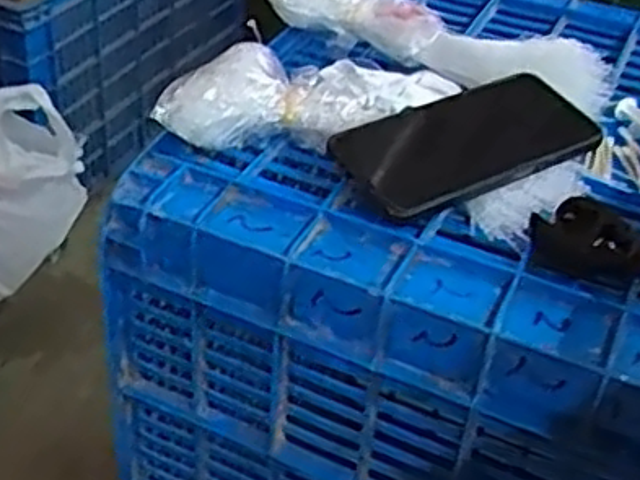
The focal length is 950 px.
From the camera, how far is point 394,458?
22.57 inches

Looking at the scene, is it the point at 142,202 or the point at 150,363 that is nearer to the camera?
the point at 142,202

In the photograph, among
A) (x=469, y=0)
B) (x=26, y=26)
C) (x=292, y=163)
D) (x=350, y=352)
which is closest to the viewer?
(x=350, y=352)

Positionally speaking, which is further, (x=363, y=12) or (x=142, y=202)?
(x=363, y=12)

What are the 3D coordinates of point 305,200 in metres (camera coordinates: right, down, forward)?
(-0.009, -0.023, 0.559)

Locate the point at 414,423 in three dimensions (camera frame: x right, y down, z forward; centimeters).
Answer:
(5.5, 10.6, 54.7)

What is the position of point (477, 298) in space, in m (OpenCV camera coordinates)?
(0.085, 0.032, 0.508)

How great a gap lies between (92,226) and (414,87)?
116.6 centimetres

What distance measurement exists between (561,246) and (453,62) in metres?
0.20

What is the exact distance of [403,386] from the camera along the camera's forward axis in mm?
526

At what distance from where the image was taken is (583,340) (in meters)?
0.48

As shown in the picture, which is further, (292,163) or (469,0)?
(469,0)

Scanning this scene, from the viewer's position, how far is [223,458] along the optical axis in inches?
25.88

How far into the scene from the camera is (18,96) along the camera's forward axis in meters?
1.30

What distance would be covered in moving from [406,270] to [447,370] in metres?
0.06

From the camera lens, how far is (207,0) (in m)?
1.84

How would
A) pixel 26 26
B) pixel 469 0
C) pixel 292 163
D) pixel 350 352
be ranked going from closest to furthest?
pixel 350 352 < pixel 292 163 < pixel 469 0 < pixel 26 26

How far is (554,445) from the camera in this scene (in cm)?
50.3

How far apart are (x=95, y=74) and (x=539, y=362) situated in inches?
51.26

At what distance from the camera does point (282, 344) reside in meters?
0.56

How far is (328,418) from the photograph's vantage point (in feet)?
1.90

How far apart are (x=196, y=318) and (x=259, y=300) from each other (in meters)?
0.05

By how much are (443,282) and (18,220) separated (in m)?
0.98
